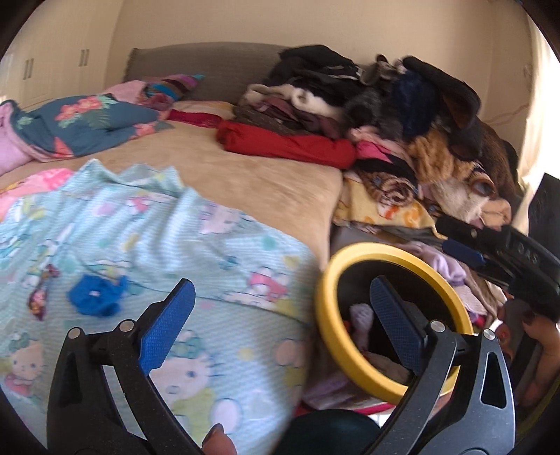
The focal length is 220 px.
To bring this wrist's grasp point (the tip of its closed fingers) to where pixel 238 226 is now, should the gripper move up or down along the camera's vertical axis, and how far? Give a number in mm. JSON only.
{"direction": "up", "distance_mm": 30}

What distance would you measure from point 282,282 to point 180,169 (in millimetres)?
428

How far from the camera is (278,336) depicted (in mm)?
209

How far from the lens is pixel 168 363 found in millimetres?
145

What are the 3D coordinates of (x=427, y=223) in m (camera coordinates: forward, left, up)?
(0.713, -0.586, -0.004)

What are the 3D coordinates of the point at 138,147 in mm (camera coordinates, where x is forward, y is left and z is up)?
(619, 510, 271)

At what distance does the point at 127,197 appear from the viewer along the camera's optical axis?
319mm

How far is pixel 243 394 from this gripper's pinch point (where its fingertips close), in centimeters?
12.3

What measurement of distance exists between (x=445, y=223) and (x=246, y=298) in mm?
213

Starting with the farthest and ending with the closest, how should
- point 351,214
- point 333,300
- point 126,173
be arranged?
point 351,214
point 126,173
point 333,300

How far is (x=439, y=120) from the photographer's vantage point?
0.60m

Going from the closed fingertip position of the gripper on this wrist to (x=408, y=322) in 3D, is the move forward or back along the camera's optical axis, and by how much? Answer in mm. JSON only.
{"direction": "back", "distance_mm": 59}

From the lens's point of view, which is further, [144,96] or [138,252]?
[144,96]

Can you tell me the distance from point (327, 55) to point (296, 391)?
1.26 meters

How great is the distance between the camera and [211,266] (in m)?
0.26

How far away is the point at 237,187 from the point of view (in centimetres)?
48.8

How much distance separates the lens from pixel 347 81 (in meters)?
0.75

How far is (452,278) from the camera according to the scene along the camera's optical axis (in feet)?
1.59

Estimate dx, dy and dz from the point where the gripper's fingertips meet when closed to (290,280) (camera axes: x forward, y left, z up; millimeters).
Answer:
(143, -14, -40)

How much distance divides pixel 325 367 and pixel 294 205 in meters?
0.33

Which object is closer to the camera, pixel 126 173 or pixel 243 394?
pixel 243 394

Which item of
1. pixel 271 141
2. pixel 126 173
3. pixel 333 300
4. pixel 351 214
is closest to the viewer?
pixel 333 300

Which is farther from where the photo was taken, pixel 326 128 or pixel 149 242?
pixel 326 128

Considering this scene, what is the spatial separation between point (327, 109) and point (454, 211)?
664 millimetres

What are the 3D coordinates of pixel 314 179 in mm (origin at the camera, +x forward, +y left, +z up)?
(627, -103, 129)

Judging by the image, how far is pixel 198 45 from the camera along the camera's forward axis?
1.19m

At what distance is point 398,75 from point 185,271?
0.99 m
